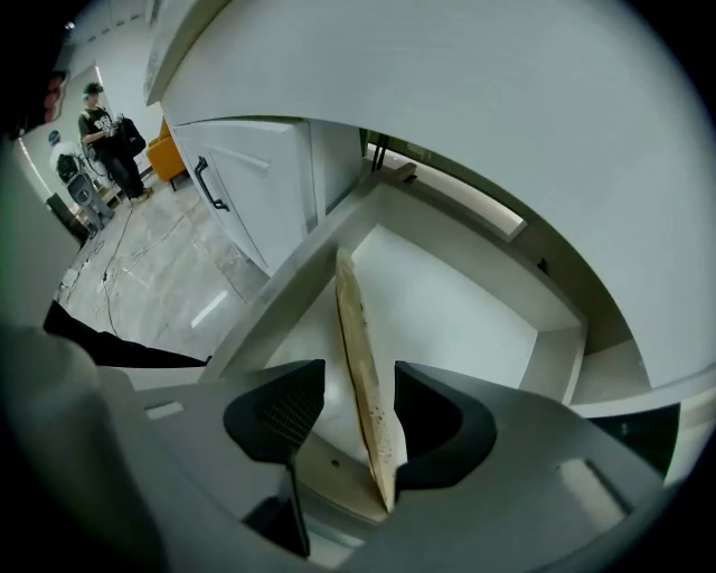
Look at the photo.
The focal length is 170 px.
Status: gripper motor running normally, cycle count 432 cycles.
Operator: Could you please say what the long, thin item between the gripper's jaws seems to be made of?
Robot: It seems to be made of wood.
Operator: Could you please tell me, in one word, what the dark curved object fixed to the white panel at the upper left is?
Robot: Handle
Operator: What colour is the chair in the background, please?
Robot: Orange
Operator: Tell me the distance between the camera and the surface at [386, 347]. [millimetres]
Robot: 147 mm
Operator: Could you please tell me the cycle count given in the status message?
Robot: 432 cycles
